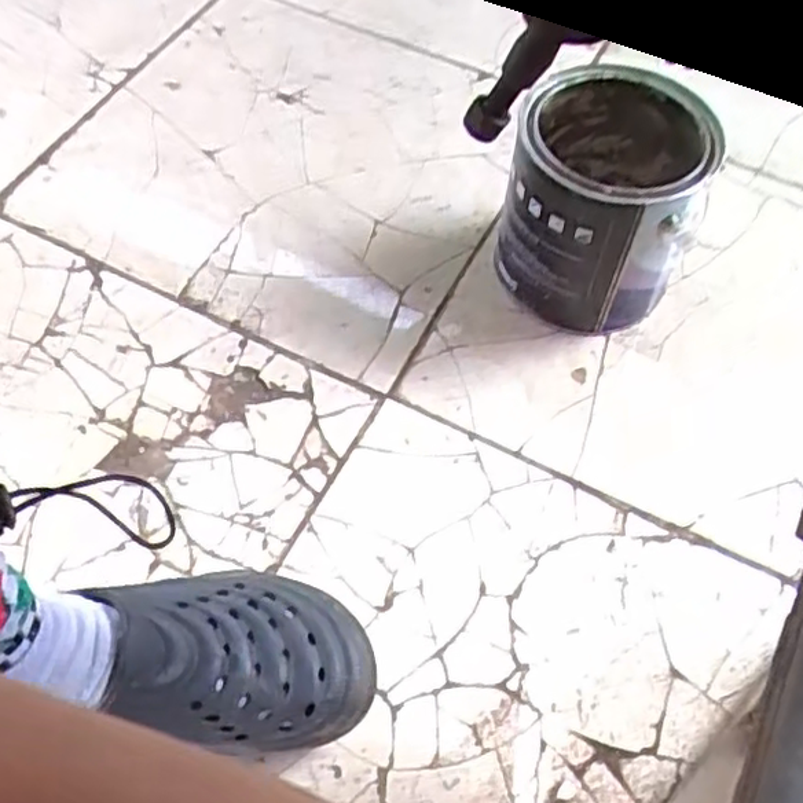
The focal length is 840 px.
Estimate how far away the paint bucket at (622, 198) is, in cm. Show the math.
Edges: (609, 64), (609, 333)
Physical size ≈ 21.6 cm
Apparent size = 333 - 64 = 269 px
Distance = focal length · physical size / apparent size = 840 · 21.6 / 269 = 67.4 cm
